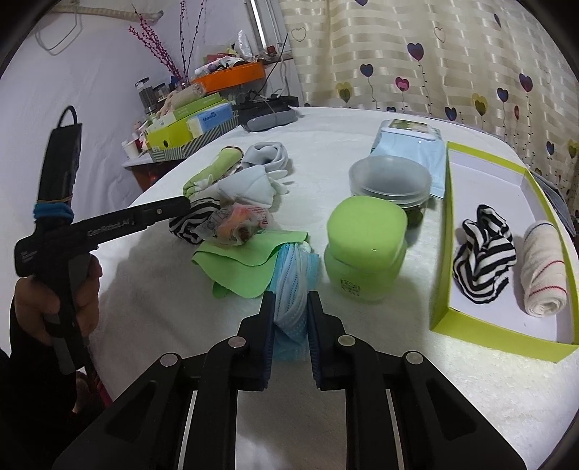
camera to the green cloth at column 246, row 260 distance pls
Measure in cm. Estimated at 18.5cm.
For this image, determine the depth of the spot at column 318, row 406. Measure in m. 0.107m.
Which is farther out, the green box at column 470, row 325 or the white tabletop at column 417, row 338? It would be the white tabletop.
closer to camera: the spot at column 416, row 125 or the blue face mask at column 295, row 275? It's the blue face mask at column 295, row 275.
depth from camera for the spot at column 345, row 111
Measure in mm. Estimated at 500mm.
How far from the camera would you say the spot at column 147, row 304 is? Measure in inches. 7.4in.
